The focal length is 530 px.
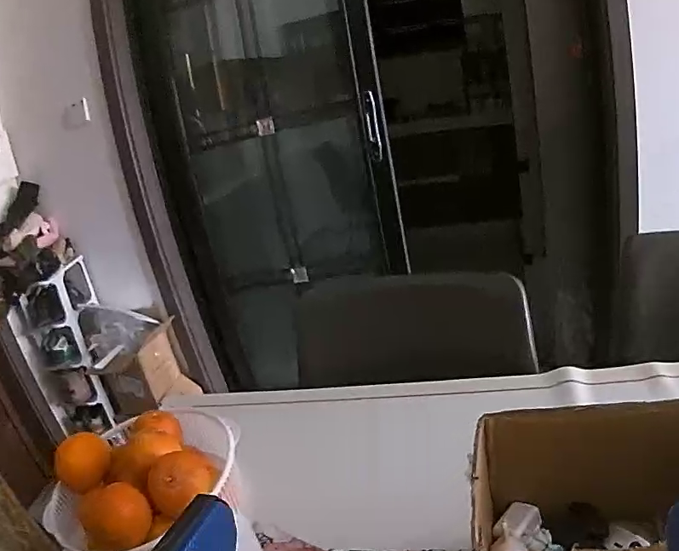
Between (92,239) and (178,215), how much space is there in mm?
359

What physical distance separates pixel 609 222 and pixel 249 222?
3.848 feet

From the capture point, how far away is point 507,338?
731 mm

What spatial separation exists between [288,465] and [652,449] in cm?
43.9

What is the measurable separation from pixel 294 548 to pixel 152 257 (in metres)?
1.510

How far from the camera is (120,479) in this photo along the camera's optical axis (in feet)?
1.753

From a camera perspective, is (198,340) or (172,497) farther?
(198,340)

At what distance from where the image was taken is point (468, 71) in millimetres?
2466

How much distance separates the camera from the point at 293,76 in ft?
5.038

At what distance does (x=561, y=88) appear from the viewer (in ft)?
4.792

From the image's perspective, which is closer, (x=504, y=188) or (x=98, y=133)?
(x=98, y=133)

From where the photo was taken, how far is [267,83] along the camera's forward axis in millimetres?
1563

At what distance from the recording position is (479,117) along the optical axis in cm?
256.5

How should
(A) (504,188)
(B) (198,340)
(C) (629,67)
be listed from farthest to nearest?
1. (A) (504,188)
2. (B) (198,340)
3. (C) (629,67)

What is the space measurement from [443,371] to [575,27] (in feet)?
4.043

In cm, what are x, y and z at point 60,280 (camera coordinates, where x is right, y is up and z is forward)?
(-100.7, 1.6, 169.5)

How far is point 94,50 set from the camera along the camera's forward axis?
153.3 cm

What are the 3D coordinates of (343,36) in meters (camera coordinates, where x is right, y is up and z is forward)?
(-0.017, 0.714, 1.454)

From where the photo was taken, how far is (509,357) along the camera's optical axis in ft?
2.392

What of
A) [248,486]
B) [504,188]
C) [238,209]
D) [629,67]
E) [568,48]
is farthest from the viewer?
[504,188]

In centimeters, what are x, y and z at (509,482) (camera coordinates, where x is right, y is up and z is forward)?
(14.8, -18.3, 42.1)

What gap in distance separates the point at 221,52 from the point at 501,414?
59.69 inches

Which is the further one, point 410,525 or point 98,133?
point 98,133
